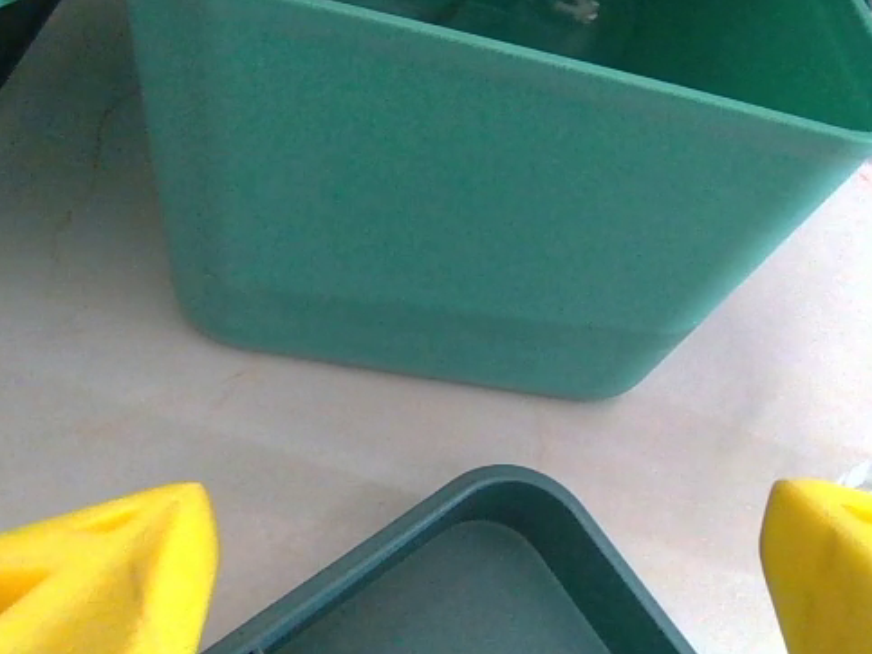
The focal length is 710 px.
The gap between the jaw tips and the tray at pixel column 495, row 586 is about 3.9 inches.
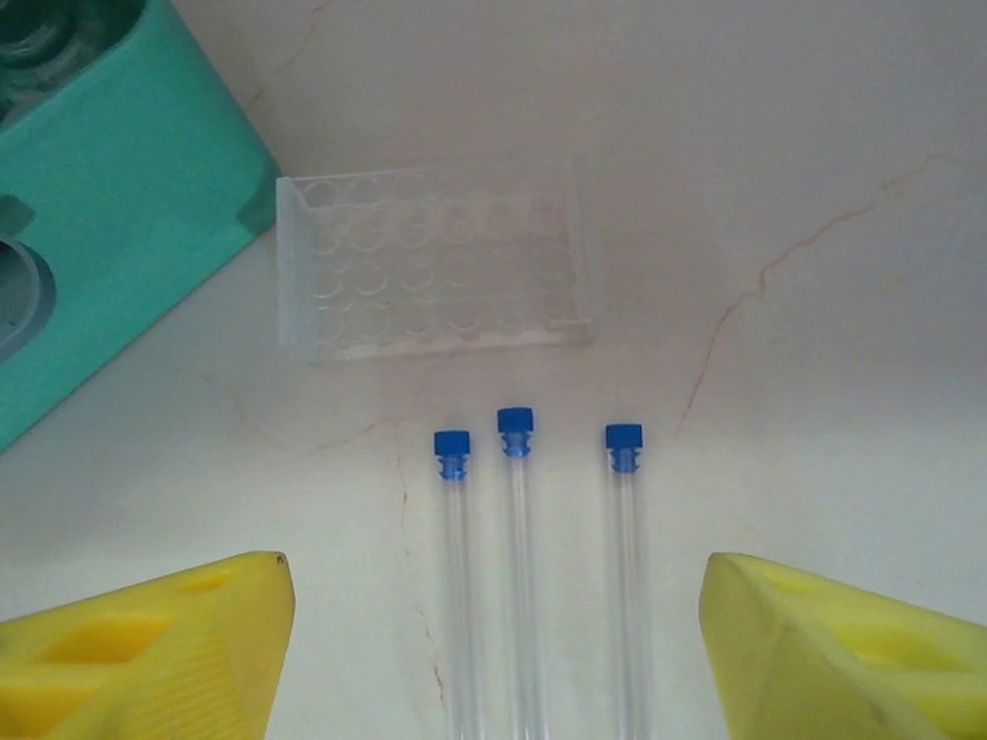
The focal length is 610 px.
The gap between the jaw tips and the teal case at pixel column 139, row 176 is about 7.6 inches.
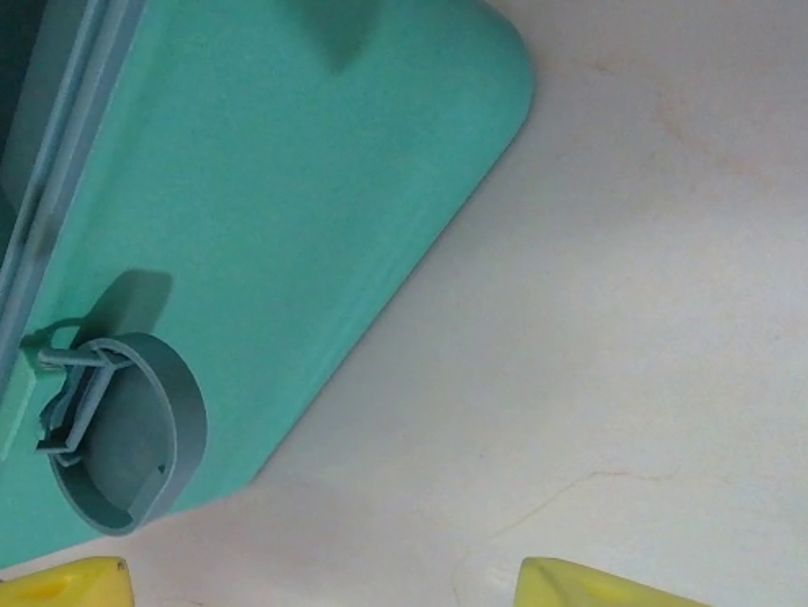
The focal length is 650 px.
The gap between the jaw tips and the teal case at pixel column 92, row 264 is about 2.9 inches.
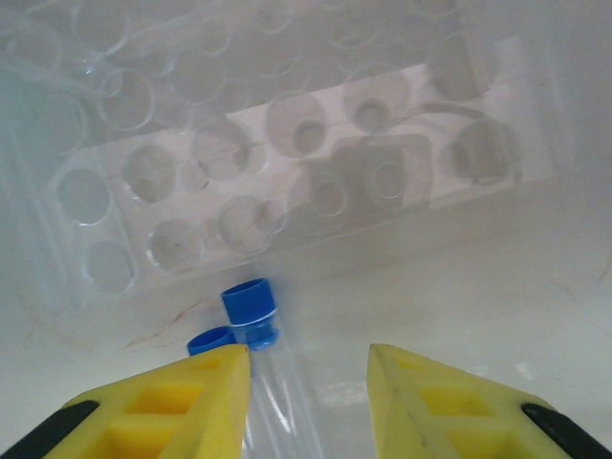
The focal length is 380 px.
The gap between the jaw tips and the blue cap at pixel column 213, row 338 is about 1.7 inches.
